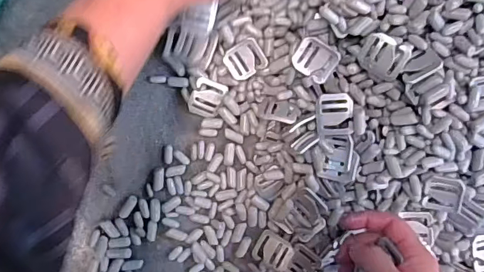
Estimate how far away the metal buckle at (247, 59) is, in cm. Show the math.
Opposite edges: (227, 70), (261, 48)
Real size ≈ 3.6 cm
Size in pixels = √((261 − 227)² + (70 − 48)²) = 40 px
Focal length ≈ 460 px
Distance = focal length × real size ÷ size in pixels = 460 × 3.6 ÷ 40 = 41.4 cm
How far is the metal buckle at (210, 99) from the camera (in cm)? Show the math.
Opposite edges: (213, 81), (199, 115)
Real size ≈ 3.5 cm
Size in pixels = √((213 − 199)² + (115 − 81)²) = 37 px
Distance = focal length × real size ÷ size in pixels = 460 × 3.5 ÷ 37 = 43.5 cm
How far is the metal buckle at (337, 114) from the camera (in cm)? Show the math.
Opposite edges: (334, 93), (334, 135)
Real size ≈ 3.5 cm
Size in pixels = 135 − 93 = 42 px
Distance = focal length × real size ÷ size in pixels = 460 × 3.5 ÷ 42 = 38.3 cm
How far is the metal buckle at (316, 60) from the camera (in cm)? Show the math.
Opposite edges: (297, 47), (332, 72)
Real size ≈ 3.6 cm
Size in pixels = √((332 − 297)² + (72 − 47)²) = 43 px
Distance = focal length × real size ÷ size in pixels = 460 × 3.6 ÷ 43 = 38.5 cm
